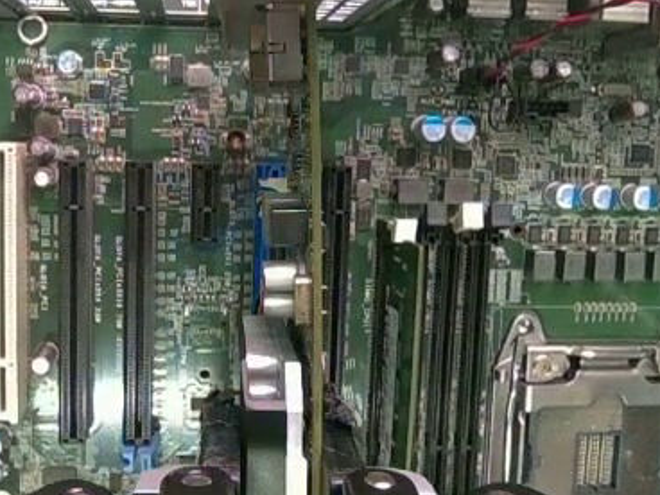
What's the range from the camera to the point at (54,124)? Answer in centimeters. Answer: About 20.9cm
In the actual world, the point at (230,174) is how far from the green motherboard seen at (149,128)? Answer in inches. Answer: About 1.2in
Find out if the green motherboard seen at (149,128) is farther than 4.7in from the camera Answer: Yes
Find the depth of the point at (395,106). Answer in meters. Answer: About 0.229m
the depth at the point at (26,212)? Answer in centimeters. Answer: About 20.9cm
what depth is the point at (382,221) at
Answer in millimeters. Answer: About 231mm
